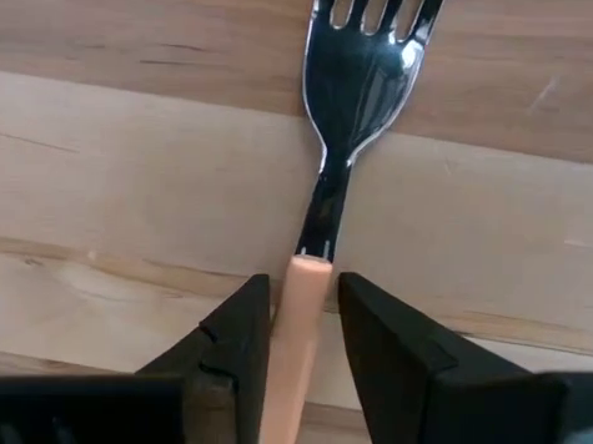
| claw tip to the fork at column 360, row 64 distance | 2.3 inches |
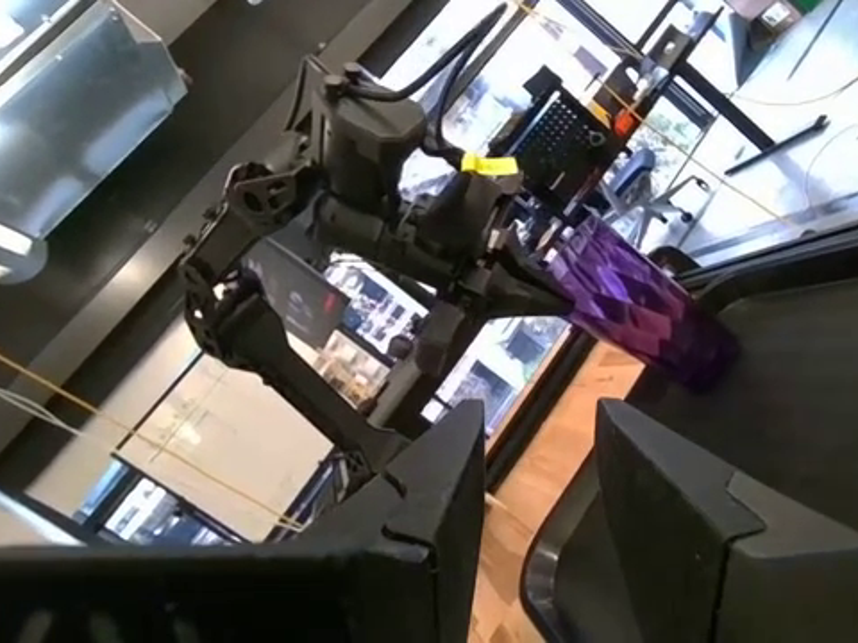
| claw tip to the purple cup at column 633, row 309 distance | 14.6 inches |
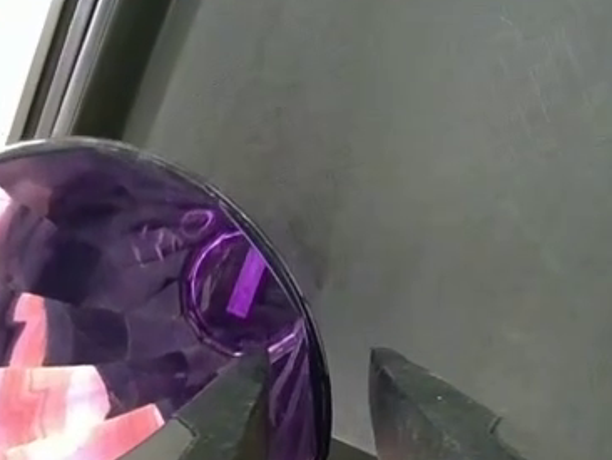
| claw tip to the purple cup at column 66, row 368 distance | 2.6 inches |
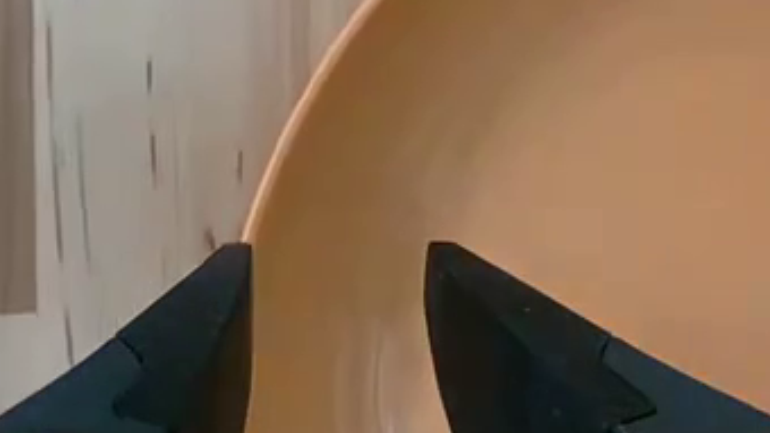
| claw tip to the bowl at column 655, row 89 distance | 4.0 inches |
